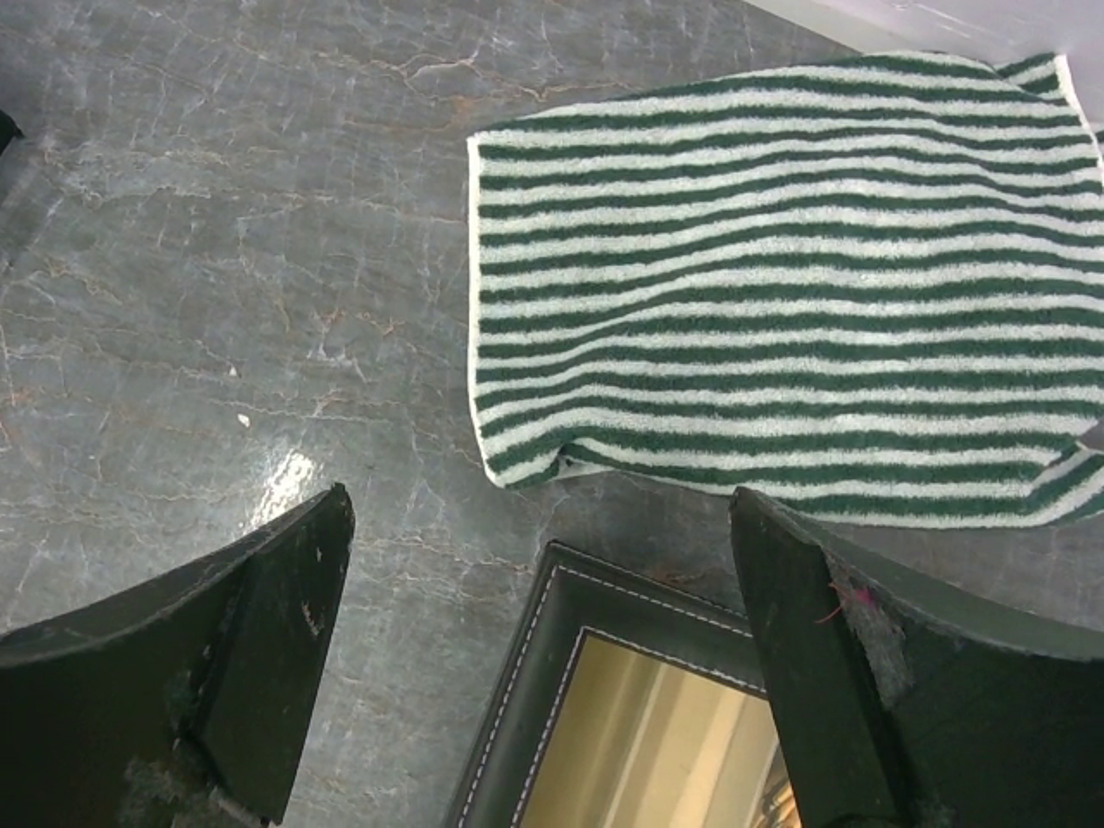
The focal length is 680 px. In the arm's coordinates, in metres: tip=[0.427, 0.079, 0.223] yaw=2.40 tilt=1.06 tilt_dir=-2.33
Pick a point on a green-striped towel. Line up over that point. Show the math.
Green-striped towel: at (811, 285)
Going straight down, the gripper lands at: (532, 531)
Gap right in the image ≈ 0.143 m
Gap up in the image ≈ 0.123 m
Image right, in the arm's axes = (cos(yaw), sin(yaw)) = (cos(2.40), sin(2.40)) = (-0.737, 0.675)
Image up, in the arm's axes = (-sin(yaw), cos(yaw)) = (-0.675, -0.737)
Move = gap right × image right + gap up × image up = 0.143 × (-0.737, 0.675) + 0.123 × (-0.675, -0.737) = (-0.188, 0.006) m
New position = tip + move = (0.427, 0.079) + (-0.188, 0.006) = (0.239, 0.085) m
Length of the move = √((-0.188)² + 0.006²) = 0.188 m
Lined up before the move (within 0.02 m)? 0.188 ≥ 0.02, so no
